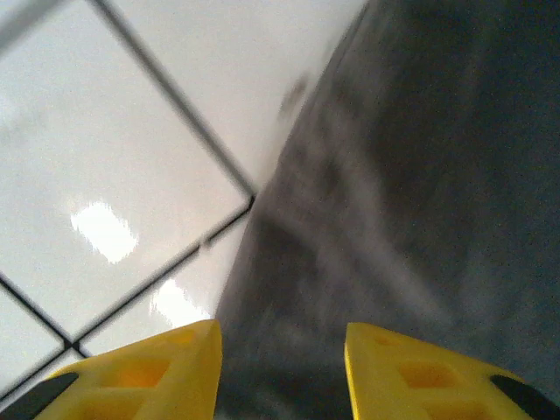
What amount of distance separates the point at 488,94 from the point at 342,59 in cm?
6.2

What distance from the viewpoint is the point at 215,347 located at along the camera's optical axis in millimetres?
87

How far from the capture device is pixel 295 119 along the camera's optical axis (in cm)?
13.4

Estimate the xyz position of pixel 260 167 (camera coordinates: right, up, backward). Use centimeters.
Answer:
(-0.7, 1.8, -13.6)

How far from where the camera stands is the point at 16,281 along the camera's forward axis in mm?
137

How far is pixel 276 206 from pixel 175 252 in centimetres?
4.5

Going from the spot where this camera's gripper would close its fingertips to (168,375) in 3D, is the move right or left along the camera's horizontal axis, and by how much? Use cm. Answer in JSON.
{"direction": "left", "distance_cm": 2.2}

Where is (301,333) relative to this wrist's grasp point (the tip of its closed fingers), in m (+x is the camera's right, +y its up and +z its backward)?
(0.009, -0.020, -0.061)

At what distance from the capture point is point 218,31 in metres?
0.124

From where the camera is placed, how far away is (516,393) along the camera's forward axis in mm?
59

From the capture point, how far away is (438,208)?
0.472ft

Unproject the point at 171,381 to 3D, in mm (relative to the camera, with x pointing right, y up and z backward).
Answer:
(-19, -30, -62)

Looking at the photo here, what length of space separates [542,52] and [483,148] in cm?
4.2

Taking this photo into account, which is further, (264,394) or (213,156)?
(264,394)

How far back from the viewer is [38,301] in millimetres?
140

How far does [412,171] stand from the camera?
0.464ft

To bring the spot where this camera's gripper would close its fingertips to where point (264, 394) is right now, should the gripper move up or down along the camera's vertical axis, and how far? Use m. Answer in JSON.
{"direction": "down", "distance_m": 0.050}

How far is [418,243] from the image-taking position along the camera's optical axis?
0.148 meters

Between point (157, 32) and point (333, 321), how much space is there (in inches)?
5.35

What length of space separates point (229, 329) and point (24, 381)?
0.090 metres

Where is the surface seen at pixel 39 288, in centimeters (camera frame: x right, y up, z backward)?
(-9.6, -3.1, -13.8)

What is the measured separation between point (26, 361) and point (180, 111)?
124 millimetres

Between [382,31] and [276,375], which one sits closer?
[382,31]

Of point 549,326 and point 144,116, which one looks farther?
point 549,326

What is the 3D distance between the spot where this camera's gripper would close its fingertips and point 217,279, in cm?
5.8
